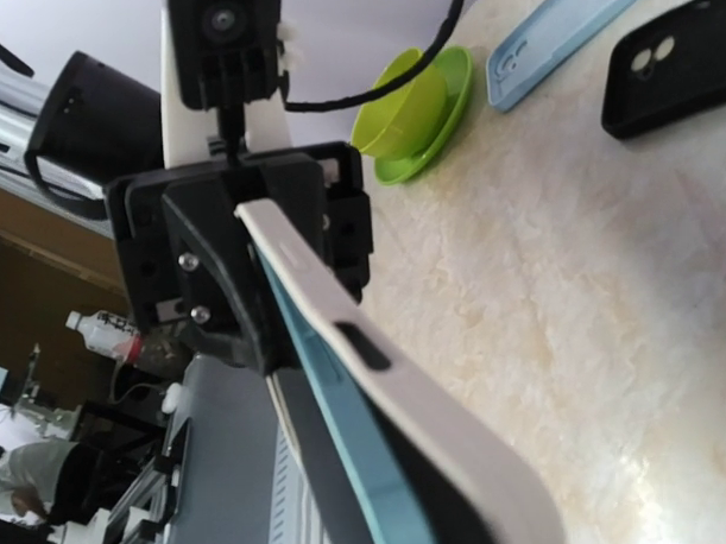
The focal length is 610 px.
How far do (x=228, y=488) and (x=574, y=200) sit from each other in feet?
1.614

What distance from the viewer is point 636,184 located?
1.004ft

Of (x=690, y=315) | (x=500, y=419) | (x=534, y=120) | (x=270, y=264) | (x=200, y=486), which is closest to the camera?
(x=270, y=264)

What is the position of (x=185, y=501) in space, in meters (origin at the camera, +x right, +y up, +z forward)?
(-0.235, -0.305, 0.759)

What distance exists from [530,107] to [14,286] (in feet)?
17.543

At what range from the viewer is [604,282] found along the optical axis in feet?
0.983

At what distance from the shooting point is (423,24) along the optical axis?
0.683 meters

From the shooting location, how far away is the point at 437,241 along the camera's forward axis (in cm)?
47.3

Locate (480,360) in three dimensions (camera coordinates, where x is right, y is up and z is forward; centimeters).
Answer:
(7.2, -5.4, 36.3)

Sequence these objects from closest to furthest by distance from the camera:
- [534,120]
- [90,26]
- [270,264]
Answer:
1. [270,264]
2. [534,120]
3. [90,26]

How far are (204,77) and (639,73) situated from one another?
0.265 metres

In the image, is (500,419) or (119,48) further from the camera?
(119,48)

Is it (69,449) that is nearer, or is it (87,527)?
(87,527)

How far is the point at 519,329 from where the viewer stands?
0.344 meters

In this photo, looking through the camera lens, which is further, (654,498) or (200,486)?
(200,486)

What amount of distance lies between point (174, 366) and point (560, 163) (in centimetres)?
87.3

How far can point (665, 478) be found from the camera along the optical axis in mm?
223

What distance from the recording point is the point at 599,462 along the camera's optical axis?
255 mm

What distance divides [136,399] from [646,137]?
3.588 metres

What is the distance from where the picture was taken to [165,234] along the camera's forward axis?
8.45 inches

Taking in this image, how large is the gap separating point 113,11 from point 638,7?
22.70 inches

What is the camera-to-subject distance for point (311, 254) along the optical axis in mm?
151

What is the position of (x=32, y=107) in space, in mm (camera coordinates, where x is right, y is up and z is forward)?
(-227, 113, 379)
